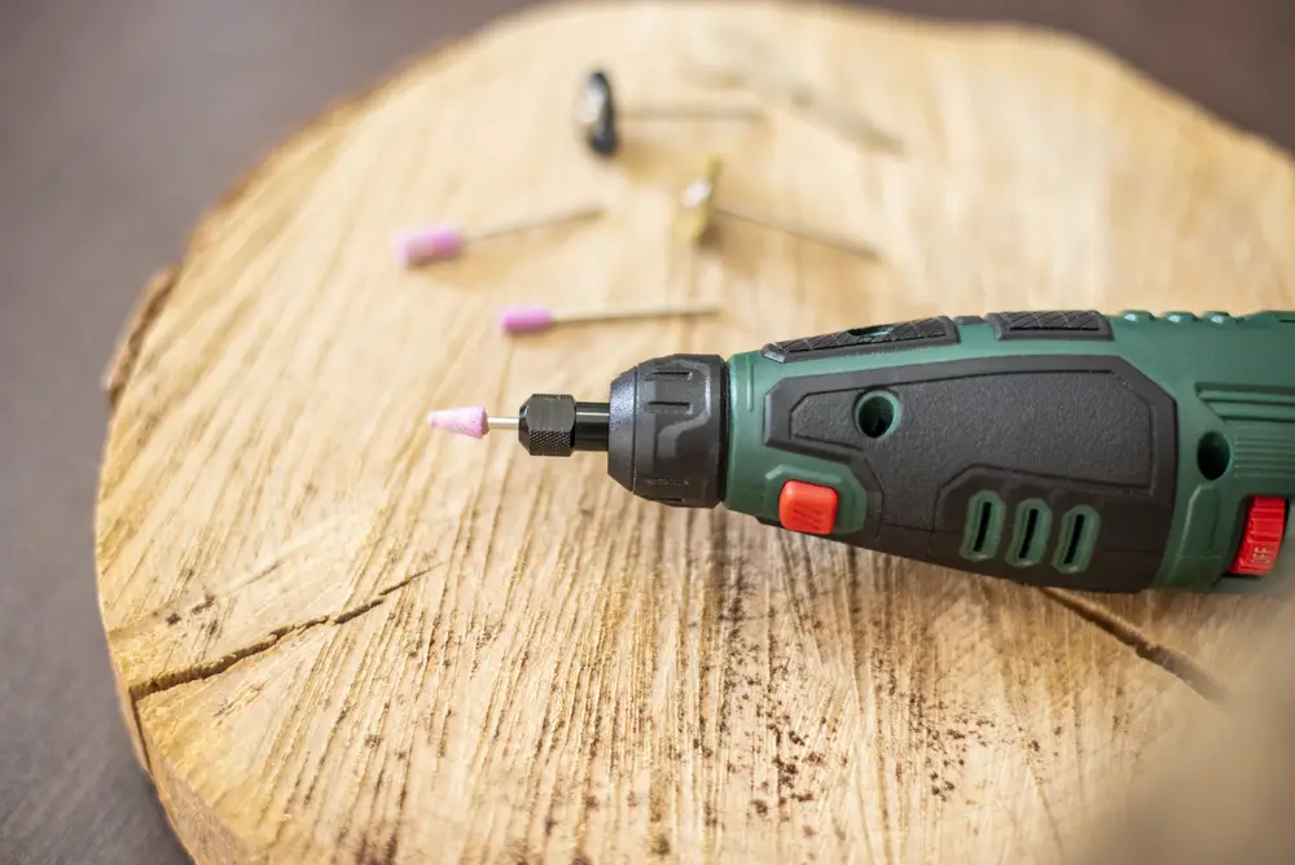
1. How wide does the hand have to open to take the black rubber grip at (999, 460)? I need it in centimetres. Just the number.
3.7
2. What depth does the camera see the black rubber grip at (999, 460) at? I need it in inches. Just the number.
11.8
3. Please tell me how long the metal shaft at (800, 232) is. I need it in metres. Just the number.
0.038
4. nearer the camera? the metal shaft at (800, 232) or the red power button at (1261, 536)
red power button
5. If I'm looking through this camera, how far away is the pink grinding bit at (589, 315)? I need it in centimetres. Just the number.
36.8
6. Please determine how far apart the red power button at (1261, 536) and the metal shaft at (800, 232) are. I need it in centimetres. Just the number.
12.8
